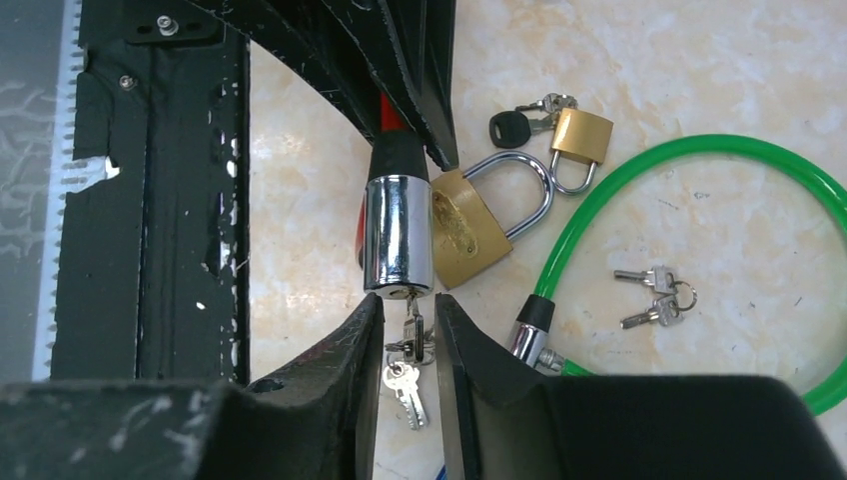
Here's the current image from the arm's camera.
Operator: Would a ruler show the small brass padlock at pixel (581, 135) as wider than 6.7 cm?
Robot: no
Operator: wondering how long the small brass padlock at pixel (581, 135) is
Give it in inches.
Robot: 2.3 in
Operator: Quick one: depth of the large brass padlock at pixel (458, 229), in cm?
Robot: 27.4 cm
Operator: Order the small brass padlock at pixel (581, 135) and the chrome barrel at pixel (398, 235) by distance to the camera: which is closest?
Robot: the chrome barrel
